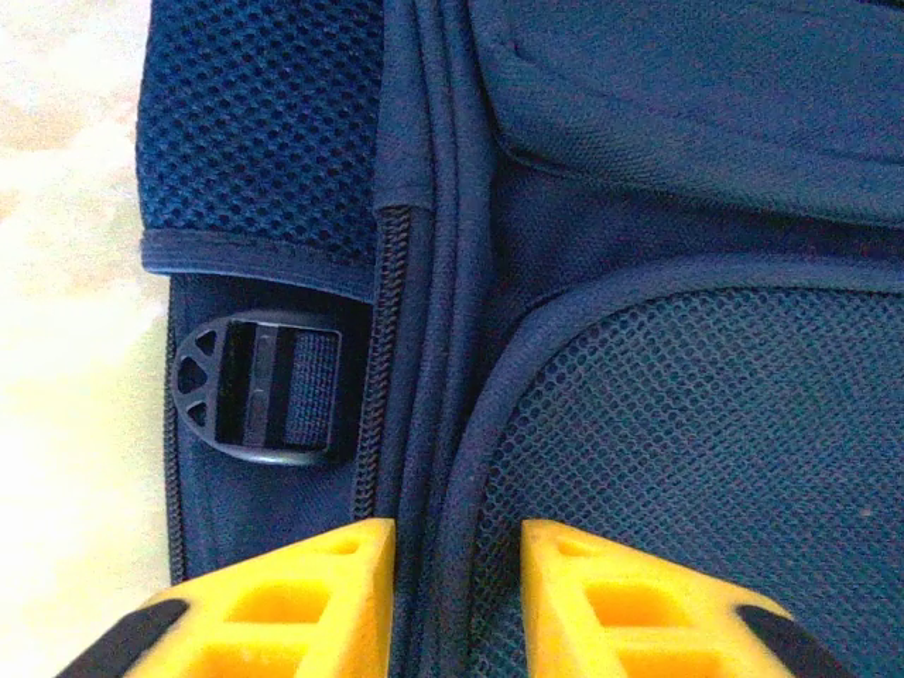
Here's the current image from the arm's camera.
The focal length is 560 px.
[request] which direction does the bag at (510, 262) need to be dragged to reach the black strap buckle at (256, 375), right or left?
[reply] left
[request] Going by the picture alone, is the bag at (510, 262) up or down from the black strap buckle at (256, 375)? One word.
[reply] up
[request] Does the black strap buckle at (256, 375) have a width above 0.8 inches?
[reply] yes
